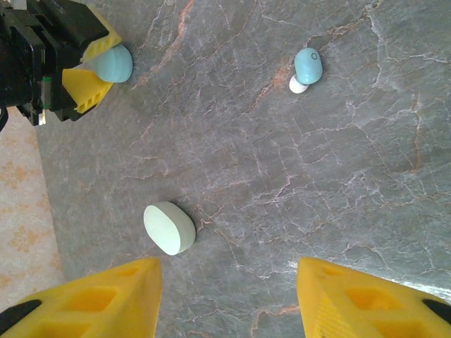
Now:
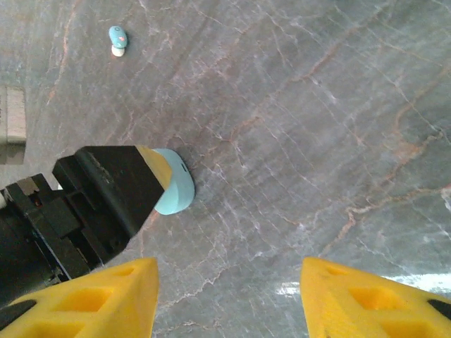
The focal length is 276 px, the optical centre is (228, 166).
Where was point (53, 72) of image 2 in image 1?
[150, 51]
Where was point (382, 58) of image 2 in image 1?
out of view
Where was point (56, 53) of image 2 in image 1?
[163, 28]
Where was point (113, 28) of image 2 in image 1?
[307, 53]
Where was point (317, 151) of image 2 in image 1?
out of view
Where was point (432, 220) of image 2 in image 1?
out of view
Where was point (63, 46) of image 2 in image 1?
[177, 24]
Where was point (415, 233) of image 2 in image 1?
out of view
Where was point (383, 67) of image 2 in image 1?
out of view
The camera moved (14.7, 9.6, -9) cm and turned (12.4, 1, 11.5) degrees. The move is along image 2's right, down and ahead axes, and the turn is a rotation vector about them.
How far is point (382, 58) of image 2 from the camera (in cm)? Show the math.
In image 1: out of view, so can't triangulate
Estimated depth ≈ 14.8 cm
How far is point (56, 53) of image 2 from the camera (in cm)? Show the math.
In image 1: (163, 28)
Lens distortion: small
Corrected for the turn = (163, 28) rotated by (-12.4, -1, -11.5) degrees = (144, 110)
Disparity in x = 144 - 56 = 88 px
Pixels from centre = 144 - 228 = -84 px
Depth = (focal length · move right - pixels from centre · move ahead) / disparity = (276 · 14.7 - (-84) · (-9)) / 88 = (4057.2 - 756) / 88 = 3301.2 / 88 = 37.5 cm
